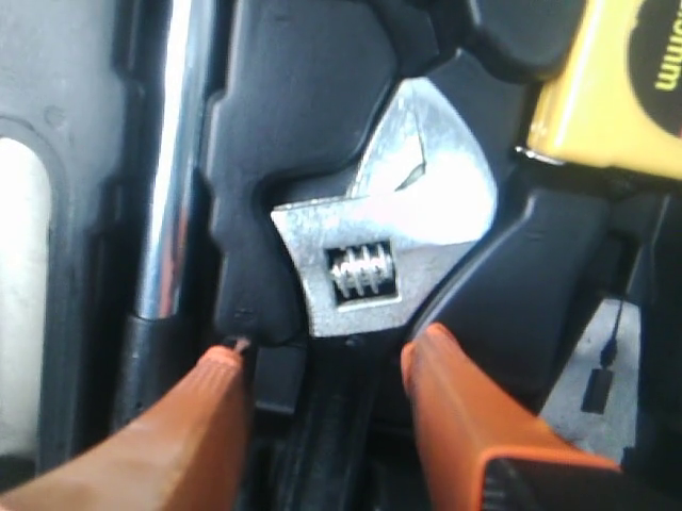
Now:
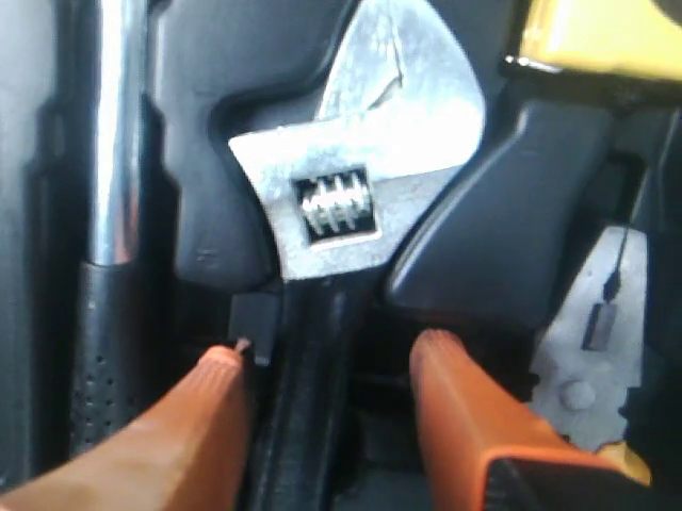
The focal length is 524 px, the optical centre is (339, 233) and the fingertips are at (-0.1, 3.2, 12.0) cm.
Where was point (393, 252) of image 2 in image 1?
[412, 316]
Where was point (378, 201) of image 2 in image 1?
[400, 270]
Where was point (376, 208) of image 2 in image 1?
[398, 275]
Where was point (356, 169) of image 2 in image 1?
[382, 241]
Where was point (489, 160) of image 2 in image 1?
[500, 238]
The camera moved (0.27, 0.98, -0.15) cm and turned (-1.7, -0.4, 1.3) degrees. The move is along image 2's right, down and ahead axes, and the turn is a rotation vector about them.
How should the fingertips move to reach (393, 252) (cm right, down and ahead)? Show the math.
Same point in image 1: (412, 316)
Lens distortion: small
Corrected for the turn = (412, 316) rotated by (1.7, 0.4, -1.3) degrees = (417, 298)
Parallax in y = 298 - 252 = 46 px
Pixels from centre = 298 - 233 = 65 px
Depth = (focal length * move down - pixels from centre * move ahead) / parallax = (524 * 0.98 - 65 * (-0.15)) / 46 = (513.52 - (-9.75)) / 46 = 523.27 / 46 = 11.4 cm
Right of the camera = (x - centre x) * depth / focal length = (393 - 339) * 11.4 / 524 = 1.2 cm
Down from the camera = (y - centre y) * depth / focal length = (252 - 233) * 11.4 / 524 = 0.4 cm
Offset = (right, down, depth) - fingertips = (1.2, 0.4, 11.4) - (-0.1, 3.2, 12.0) = (1.3, -2.8, -0.6) cm
Between the fingers? no
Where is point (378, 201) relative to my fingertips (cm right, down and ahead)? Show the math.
Same point in image 1: (400, 270)
Lens distortion: small
Corrected for the turn = (400, 270) rotated by (1.7, 0.4, -1.3) degrees = (404, 253)
Parallax in y = 253 - 201 = 52 px
Pixels from centre = 253 - 233 = 20 px
Depth = (focal length * move down - pixels from centre * move ahead) / parallax = (524 * 0.98 - 20 * (-0.15)) / 52 = (513.52 - (-3)) / 52 = 516.52 / 52 = 9.9 cm
Right of the camera = (x - centre x) * depth / focal length = (378 - 339) * 9.9 / 524 = 0.7 cm
Down from the camera = (y - centre y) * depth / focal length = (201 - 233) * 9.9 / 524 = -0.6 cm
Offset = (right, down, depth) - fingertips = (0.7, -0.6, 9.9) - (-0.1, 3.2, 12.0) = (0.8, -3.8, -2.1) cm
Between the fingers? no
